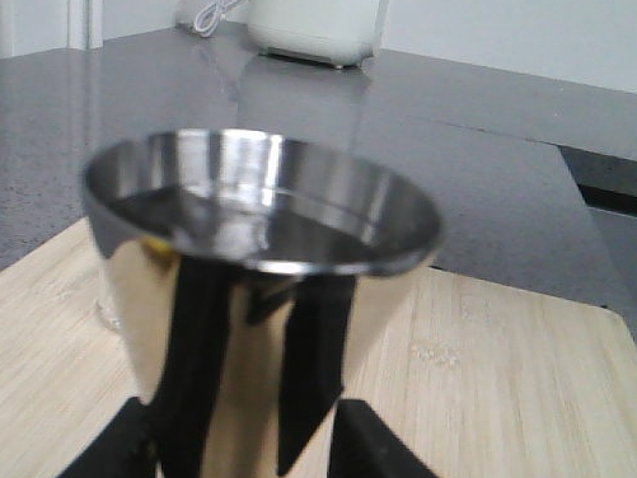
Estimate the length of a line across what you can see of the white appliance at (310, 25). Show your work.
Actual span ≈ 20.7 cm
Edges: (248, 25), (382, 25)
Span in the image = 382 - 248 = 134 px
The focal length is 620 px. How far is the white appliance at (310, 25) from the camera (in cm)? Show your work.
Depth = focal length · actual span / span in the image = 620 · 20.7 / 134 = 95.8 cm
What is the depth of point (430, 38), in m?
1.247
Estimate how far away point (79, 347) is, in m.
0.235
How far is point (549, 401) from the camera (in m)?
0.244
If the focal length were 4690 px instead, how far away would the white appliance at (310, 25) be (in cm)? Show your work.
Depth = focal length · actual span / span in the image = 4690 · 20.7 / 134 = 724.5 cm
